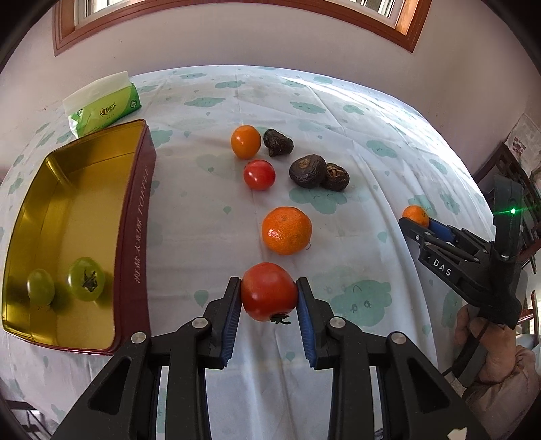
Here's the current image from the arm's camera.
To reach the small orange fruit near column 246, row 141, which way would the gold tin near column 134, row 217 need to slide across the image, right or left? right
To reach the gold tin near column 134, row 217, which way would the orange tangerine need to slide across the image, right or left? left
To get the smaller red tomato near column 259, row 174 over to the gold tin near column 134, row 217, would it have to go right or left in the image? left
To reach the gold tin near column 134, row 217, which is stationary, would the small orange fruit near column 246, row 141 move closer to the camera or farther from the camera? closer
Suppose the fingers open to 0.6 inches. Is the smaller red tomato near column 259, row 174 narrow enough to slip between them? no
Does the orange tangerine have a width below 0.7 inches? no
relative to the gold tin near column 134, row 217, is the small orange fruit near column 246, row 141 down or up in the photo up
